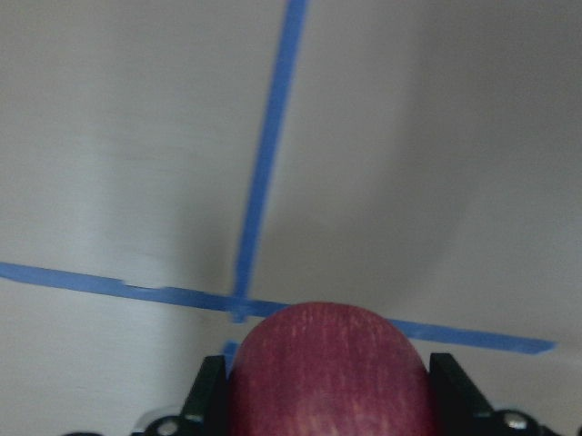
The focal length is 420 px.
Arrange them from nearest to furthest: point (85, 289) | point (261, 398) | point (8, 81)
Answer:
point (261, 398) < point (8, 81) < point (85, 289)

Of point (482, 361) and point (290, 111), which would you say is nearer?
point (290, 111)

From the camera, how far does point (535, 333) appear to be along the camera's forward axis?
0.798ft

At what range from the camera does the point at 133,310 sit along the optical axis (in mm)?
233

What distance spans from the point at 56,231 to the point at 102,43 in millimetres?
99

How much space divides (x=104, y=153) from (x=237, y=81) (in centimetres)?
7.7

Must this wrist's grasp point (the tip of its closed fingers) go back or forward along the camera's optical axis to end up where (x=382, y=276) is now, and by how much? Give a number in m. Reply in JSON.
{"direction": "forward", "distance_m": 0.073}

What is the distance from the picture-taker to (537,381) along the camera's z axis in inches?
9.87

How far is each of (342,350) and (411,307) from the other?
0.107 meters

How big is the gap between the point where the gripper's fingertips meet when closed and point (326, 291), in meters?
0.076

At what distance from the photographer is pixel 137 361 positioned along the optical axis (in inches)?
9.46

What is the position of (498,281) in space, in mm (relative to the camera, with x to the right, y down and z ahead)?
(115, 34, 235)

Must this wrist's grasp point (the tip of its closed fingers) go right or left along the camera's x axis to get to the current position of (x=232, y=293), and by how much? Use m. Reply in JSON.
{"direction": "left", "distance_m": 0.046}

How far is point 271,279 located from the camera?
23.1cm

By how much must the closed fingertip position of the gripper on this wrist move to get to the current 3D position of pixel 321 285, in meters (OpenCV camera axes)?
(0.003, -0.021, 0.073)

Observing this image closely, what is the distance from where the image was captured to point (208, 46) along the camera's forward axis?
20.3 cm

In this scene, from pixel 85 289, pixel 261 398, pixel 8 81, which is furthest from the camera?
pixel 85 289

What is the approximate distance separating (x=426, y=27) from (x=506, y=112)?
0.193 ft

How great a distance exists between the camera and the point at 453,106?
0.213 m

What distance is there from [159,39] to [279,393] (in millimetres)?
168

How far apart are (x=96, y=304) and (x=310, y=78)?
0.167 m

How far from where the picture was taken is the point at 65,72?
20.4 cm

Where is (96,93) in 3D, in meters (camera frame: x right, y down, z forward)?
(-0.096, -0.062, 0.207)

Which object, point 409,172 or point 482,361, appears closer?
point 409,172

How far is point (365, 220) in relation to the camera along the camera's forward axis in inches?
8.87

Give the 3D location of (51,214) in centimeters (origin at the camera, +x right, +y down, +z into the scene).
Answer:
(-12.6, -0.3, 22.0)
